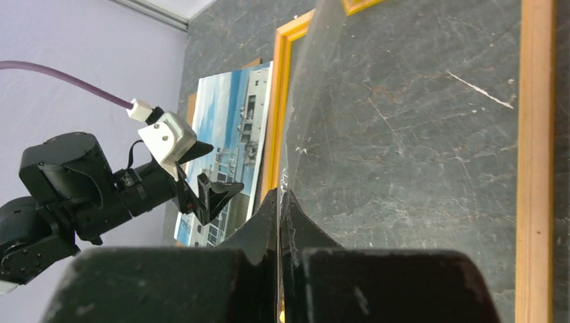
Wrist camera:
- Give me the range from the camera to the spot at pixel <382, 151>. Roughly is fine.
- 33 cm
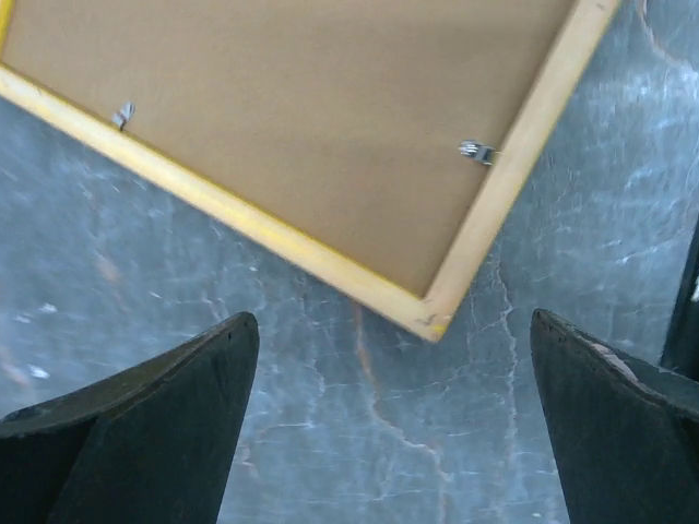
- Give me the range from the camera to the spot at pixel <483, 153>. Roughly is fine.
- 22 cm
